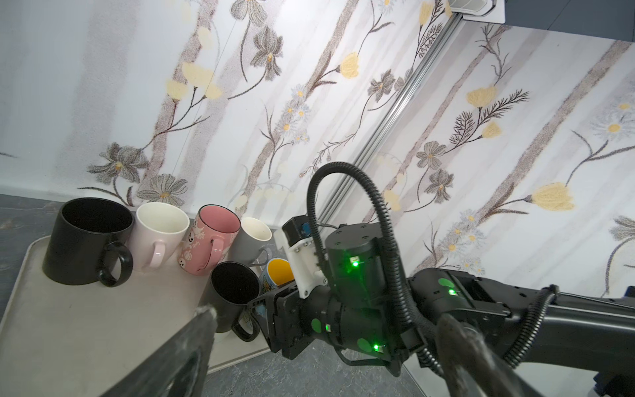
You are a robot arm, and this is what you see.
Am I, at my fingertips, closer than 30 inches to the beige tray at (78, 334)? yes
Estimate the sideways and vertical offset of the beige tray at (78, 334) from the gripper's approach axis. left: 12.7 inches / down: 7.7 inches
